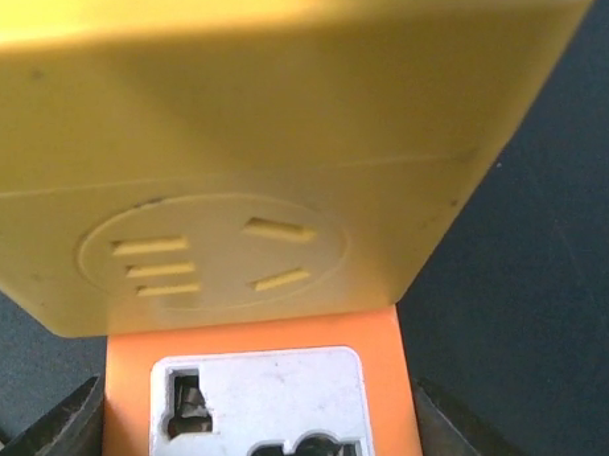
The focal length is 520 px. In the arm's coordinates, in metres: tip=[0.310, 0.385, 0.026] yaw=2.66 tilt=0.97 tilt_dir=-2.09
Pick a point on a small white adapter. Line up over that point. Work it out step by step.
Small white adapter: pixel (263, 447)
Going straight down, the gripper lands at: (263, 405)
Error right in the picture ≈ -0.001 m
Error up in the picture ≈ -0.009 m
Picture right, in the arm's axes = (cos(yaw), sin(yaw)) = (cos(2.66), sin(2.66)) = (-0.886, 0.463)
Picture up, in the arm's axes = (-sin(yaw), cos(yaw)) = (-0.463, -0.886)
Move = error right × picture right + error up × picture up = -0.001 × (-0.886, 0.463) + (-0.009) × (-0.463, -0.886) = (0.005, 0.008) m
Goal = tip + move = (0.310, 0.385) + (0.005, 0.008) = (0.315, 0.393) m
Length of the move = √(0.005² + 0.008²) = 0.009 m
Lined up before moving (within 0.02 m)? 0.009 < 0.02, so yes
